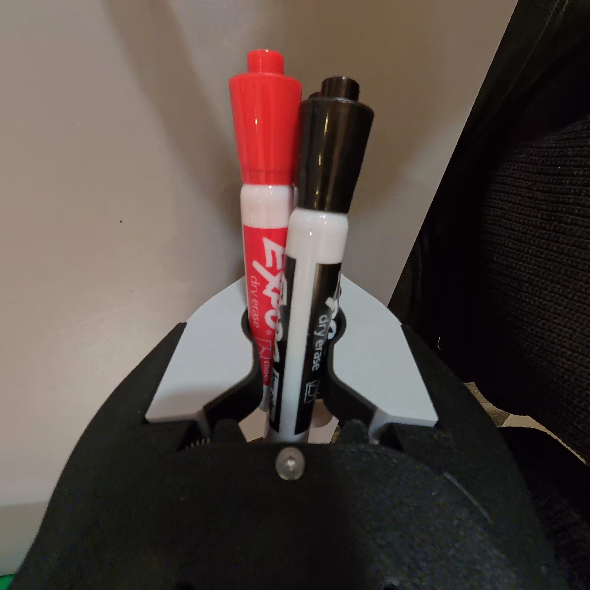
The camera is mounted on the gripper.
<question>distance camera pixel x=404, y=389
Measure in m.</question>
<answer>Estimated at 0.069 m.</answer>
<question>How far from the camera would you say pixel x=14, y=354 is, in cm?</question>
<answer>12.7 cm or so.</answer>
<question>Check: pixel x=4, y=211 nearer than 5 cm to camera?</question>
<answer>no</answer>
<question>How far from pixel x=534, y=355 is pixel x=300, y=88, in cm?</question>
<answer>About 22.2 cm.</answer>
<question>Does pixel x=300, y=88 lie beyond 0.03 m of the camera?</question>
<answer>yes</answer>
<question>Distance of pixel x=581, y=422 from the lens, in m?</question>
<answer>Maybe 0.154 m.</answer>
